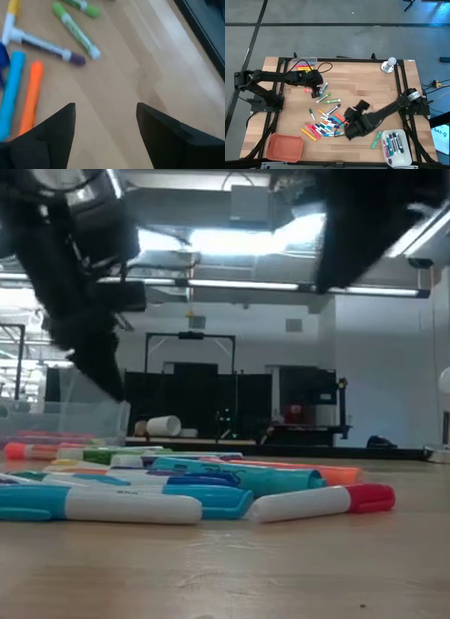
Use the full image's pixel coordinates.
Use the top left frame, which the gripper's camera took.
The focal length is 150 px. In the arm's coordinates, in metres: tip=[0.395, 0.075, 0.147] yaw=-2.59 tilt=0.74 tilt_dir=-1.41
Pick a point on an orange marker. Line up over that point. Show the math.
Orange marker: at (30, 101)
Where the gripper would land: (71, 122)
Error right in the image ≈ -0.063 m
Error up in the image ≈ 0.026 m
Image right, in the arm's axes = (cos(yaw), sin(yaw)) = (cos(-2.59), sin(-2.59)) = (-0.852, -0.524)
Image up, in the arm's axes = (-sin(yaw), cos(yaw)) = (0.524, -0.852)
Move = error right × image right + error up × image up = -0.063 × (-0.852, -0.524) + 0.026 × (0.524, -0.852) = (0.067, 0.011) m
Goal = tip + move = (0.395, 0.075) + (0.067, 0.011) = (0.462, 0.086) m
Length of the move = √(0.067² + 0.011²) = 0.068 m
Lined up before moving (within 0.02 m)? 0.068 ≥ 0.02, so no
